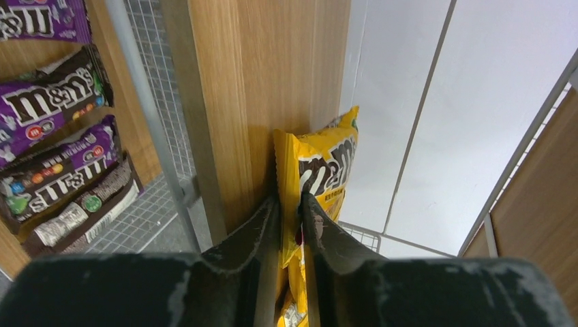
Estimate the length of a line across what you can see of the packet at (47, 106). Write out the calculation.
Actual size ≈ 4.7 cm
Edge pixels: (28, 73), (59, 127)
Apparent size = √((59 − 28)² + (127 − 73)²) = 62 px
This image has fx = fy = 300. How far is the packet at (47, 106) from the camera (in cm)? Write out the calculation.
Distance = focal length × actual size / apparent size = 300 × 4.7 / 62 = 22.7 cm
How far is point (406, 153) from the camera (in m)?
0.450
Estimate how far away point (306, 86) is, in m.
0.166
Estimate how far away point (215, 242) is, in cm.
12.1
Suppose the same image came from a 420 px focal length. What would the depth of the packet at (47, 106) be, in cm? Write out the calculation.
Distance = focal length × actual size / apparent size = 420 × 4.7 / 62 = 31.8 cm
